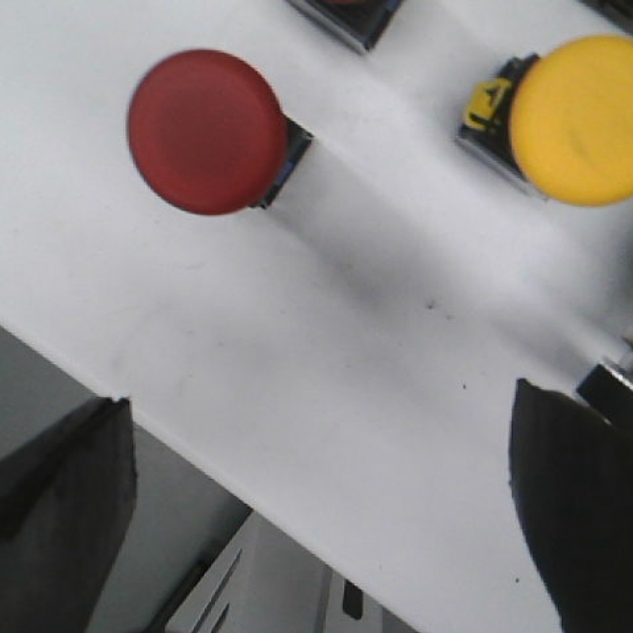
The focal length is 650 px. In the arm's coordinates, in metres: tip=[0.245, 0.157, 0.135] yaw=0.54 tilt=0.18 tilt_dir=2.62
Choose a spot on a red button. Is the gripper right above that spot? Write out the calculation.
Red button: at (206, 118)
Where the gripper would land: (342, 312)
Error right in the picture ≈ -0.033 m
Error up in the picture ≈ 0.063 m
Picture right, in the arm's axes = (cos(yaw), sin(yaw)) = (cos(0.54), sin(0.54)) = (0.858, 0.514)
Picture up, in the arm's axes = (-sin(yaw), cos(yaw)) = (-0.514, 0.858)
Move = error right · picture right + error up · picture up = -0.033 · (0.858, 0.514) + 0.063 · (-0.514, 0.858) = (-0.061, 0.037) m
New position = tip + move = (0.245, 0.157) + (-0.061, 0.037) = (0.184, 0.194) m
Distance to move = √((-0.061)² + 0.037²) = 0.071 m
Lined up (within 0.02 m)? 0.071 ≥ 0.02, so no
